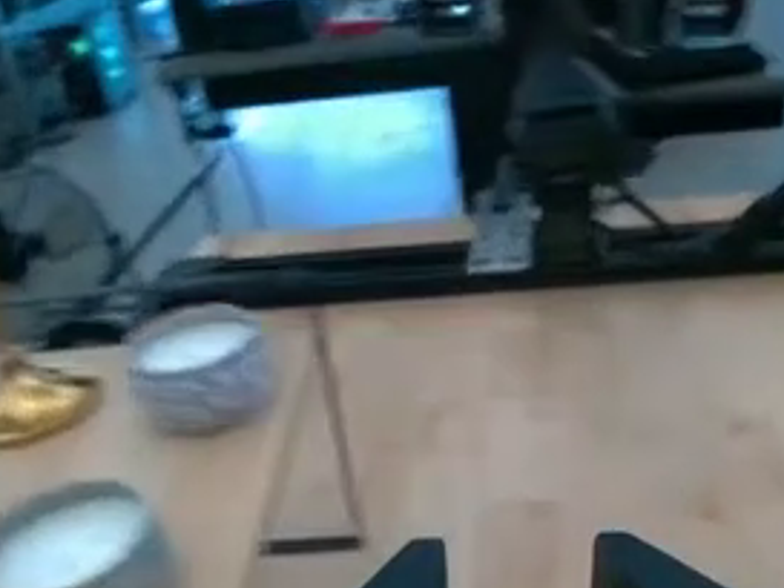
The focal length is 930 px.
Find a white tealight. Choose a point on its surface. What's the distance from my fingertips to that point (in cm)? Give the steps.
Where the fingertips would meet: pixel (510, 567), depth ≈ 11.0 cm
White tealight: pixel (190, 348), depth ≈ 39.7 cm
Ahead = object depth − fingertip depth = 39.7 − 11.0 = 28.7 cm
Right of the fingertips ≈ -11.0 cm
Down from the fingertips ≈ -4.3 cm
Distance = √(ahead² + right² + down²) = √(28.7² + (-11.0)² + (-4.3)²) = 31.0 cm
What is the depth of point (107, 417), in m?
0.427
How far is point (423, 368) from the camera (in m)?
0.719
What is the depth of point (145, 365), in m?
0.390
